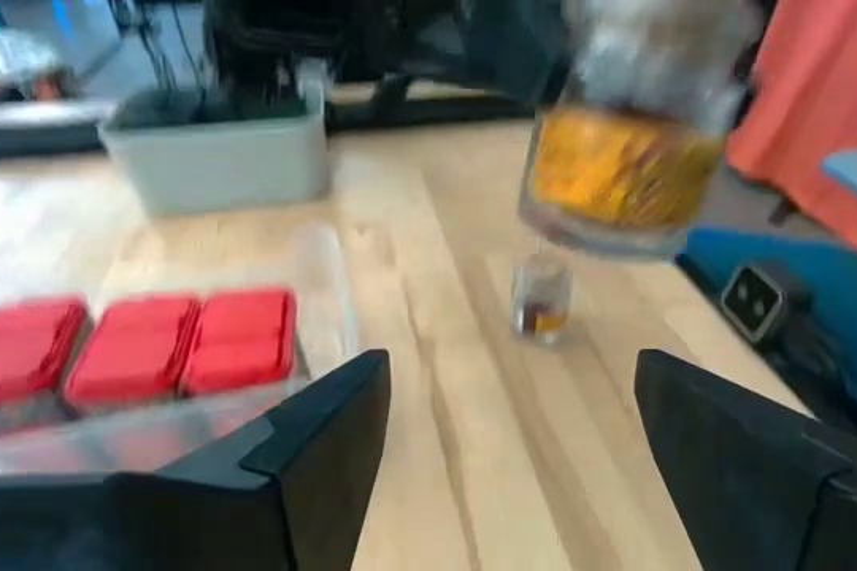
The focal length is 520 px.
Relative to the gripper, how far over to the left or right is the red box at pixel (242, 351)?
11.3 cm to the left.
Find the gripper displacement, left-right and up-down in the camera view, that aligns it with the jar at pixel (626, 148).
2.3 cm to the right and 4.7 cm up.
How much more must the gripper move forward for its fingers to be level with the red box at pixel (242, 351)?
~11.7 cm.
